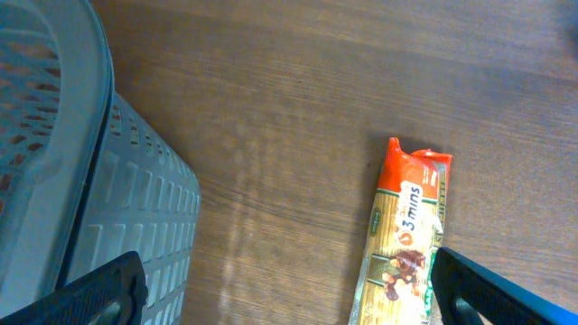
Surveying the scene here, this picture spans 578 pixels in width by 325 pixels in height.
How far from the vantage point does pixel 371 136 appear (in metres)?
0.395

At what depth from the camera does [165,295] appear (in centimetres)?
28.2

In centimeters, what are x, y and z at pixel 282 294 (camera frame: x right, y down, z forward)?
(-1.0, 16.0, 35.5)

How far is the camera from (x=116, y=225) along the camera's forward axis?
6.63 inches

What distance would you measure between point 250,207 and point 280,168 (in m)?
0.064

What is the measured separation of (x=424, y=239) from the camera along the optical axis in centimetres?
32.3

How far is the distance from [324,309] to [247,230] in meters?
0.133

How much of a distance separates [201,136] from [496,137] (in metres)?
0.398

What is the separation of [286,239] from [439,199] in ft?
0.613

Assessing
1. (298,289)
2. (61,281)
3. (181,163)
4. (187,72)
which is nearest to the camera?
(61,281)

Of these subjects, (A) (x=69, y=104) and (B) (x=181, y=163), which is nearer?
(A) (x=69, y=104)

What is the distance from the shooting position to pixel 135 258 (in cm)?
9.2

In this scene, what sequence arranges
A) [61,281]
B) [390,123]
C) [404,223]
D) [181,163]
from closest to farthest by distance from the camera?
[61,281], [181,163], [404,223], [390,123]

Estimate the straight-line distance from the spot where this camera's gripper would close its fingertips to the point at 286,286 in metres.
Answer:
0.287

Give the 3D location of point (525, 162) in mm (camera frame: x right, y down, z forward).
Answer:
(307, -2, 379)

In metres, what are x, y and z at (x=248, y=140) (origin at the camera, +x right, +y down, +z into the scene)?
(-0.056, -0.031, 0.401)

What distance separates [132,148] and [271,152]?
0.230 m

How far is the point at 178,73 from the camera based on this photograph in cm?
42.9

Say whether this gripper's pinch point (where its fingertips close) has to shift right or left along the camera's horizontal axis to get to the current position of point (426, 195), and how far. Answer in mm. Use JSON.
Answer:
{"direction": "right", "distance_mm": 155}

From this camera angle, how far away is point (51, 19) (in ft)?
0.422

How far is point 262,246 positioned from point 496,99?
1.226 ft

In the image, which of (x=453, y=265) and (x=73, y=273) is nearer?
(x=453, y=265)

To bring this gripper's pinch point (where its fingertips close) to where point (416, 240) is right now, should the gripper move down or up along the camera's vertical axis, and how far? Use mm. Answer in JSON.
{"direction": "down", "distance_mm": 52}

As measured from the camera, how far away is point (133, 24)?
1.485ft

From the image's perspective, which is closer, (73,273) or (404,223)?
(73,273)

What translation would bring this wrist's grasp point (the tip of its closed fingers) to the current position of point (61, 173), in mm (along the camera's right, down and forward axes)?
(-89, -30, 20)

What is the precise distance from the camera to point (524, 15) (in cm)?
42.8
